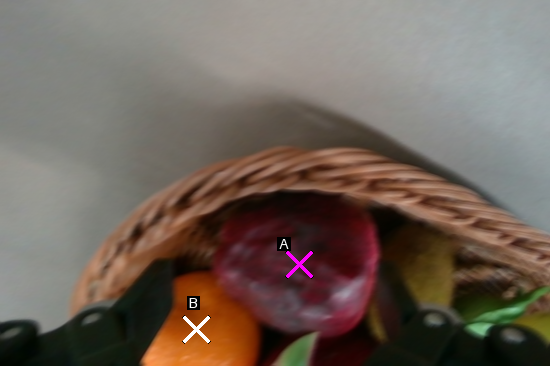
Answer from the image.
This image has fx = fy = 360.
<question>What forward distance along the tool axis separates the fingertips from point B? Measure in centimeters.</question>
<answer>2.0 cm</answer>
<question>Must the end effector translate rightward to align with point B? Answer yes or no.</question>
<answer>no</answer>
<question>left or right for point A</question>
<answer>right</answer>
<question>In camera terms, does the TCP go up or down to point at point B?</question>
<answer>down</answer>
